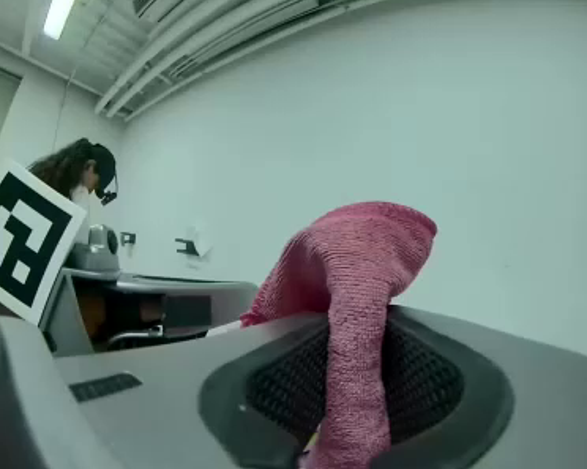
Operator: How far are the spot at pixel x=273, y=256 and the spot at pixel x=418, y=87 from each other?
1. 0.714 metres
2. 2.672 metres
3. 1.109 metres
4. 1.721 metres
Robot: 3
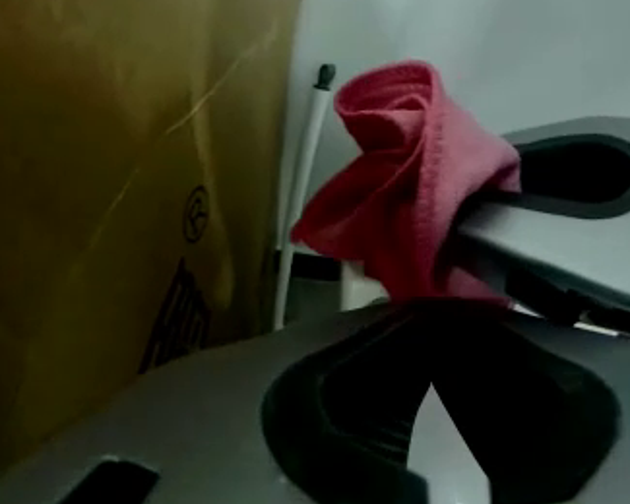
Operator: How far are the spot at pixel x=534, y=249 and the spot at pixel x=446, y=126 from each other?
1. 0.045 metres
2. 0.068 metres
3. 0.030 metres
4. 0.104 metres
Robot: 1
